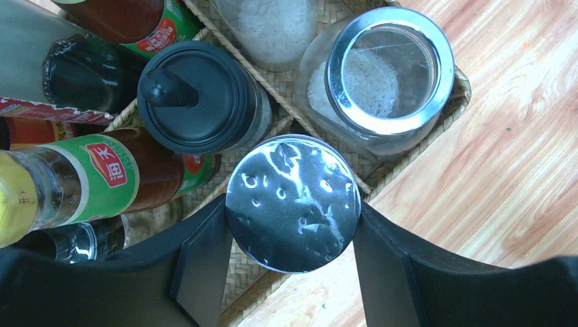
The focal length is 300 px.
Judging by eye, the spot at (147, 201) is 16.2 cm from the camera.
The spot at (149, 19) lies at roughly 17.9 cm from the camera.
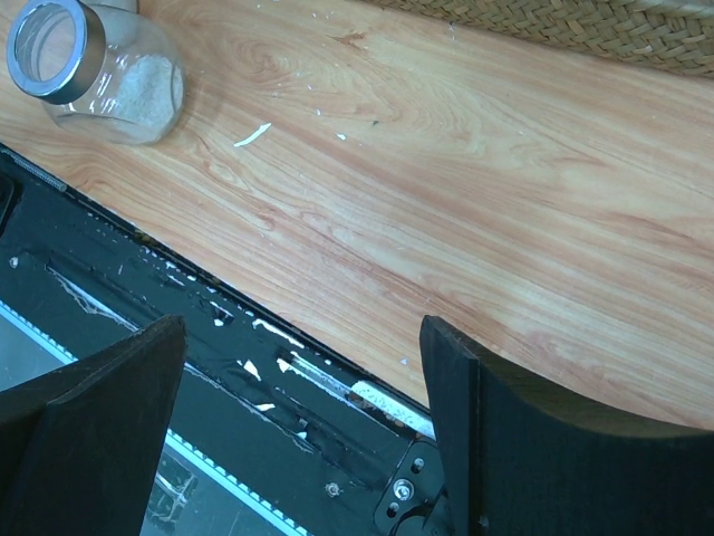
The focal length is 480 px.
Judging by eye, the spot at (187, 310) is 37.4 cm from the camera.
The spot at (683, 412) lies at roughly 28.7 cm from the camera.
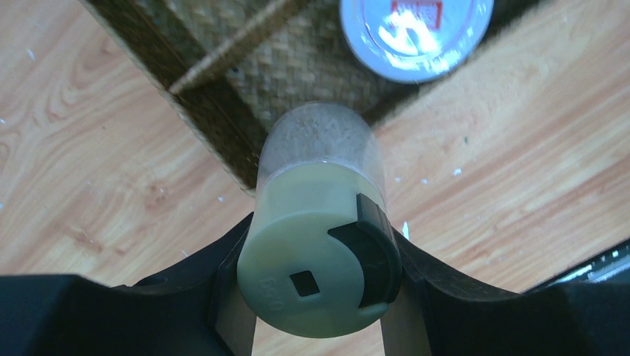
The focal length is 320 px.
Judging by eye, the spot at (167, 202) is 27.5 cm from the camera.
The spot at (458, 132) lies at roughly 24.2 cm from the camera.
